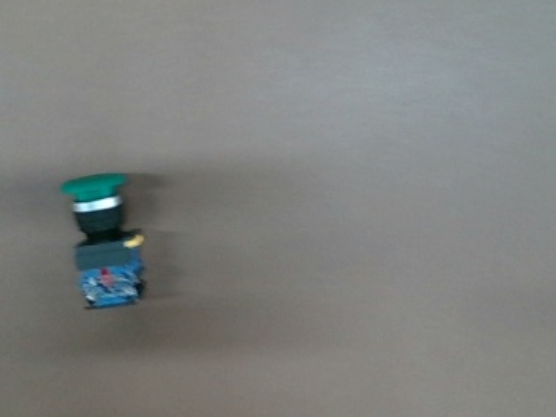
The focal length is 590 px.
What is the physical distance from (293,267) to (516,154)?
0.149m

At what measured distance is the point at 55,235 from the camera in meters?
0.371

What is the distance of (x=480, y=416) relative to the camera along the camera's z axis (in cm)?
38.3

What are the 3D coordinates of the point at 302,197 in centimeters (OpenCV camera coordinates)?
(1.4, -0.7, 36.5)

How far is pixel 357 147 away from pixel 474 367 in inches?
6.22

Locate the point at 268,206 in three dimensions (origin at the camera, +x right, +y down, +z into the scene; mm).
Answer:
(-6, -1, 366)

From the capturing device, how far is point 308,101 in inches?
14.09

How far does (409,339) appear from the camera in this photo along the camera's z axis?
1.235 ft

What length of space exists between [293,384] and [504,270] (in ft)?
0.492

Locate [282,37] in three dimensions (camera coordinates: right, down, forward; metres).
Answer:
(0.002, -0.100, 0.353)

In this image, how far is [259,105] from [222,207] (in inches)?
2.60

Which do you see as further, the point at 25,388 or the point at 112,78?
the point at 25,388

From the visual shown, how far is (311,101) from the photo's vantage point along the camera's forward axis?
1.174ft

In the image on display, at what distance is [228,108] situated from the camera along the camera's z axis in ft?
1.177

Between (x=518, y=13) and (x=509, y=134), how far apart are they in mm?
68

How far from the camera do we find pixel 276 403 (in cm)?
38.3

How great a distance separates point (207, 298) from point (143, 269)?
45mm

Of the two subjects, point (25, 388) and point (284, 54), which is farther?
point (25, 388)

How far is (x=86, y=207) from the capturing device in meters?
0.336

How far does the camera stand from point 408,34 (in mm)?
352
